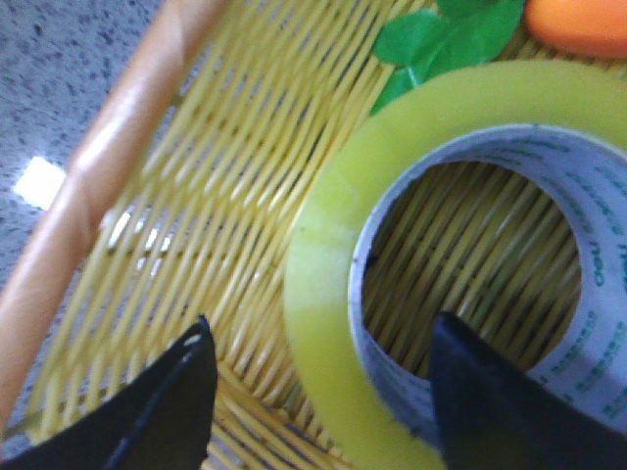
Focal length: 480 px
Query: How far is the tape from the tool's pointing line, up or down, in the wrist camera image, in millimeters? Return JSON. Count up as positive.
Result: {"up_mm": 54}
Query: Is the gap between the fingertips and the yellow basket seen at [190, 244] smaller than 130 mm? Return JSON.
Result: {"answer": true}
Query: In the left-right direction, how far is the tape from the fingers, in millimeters? Return JSON. Count right as positive.
Result: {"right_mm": 54}
Query: Measured only along the gripper's pointing direction, how far away from the fingertips is the tape, in millimeters? Return JSON.
Result: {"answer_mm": 17}
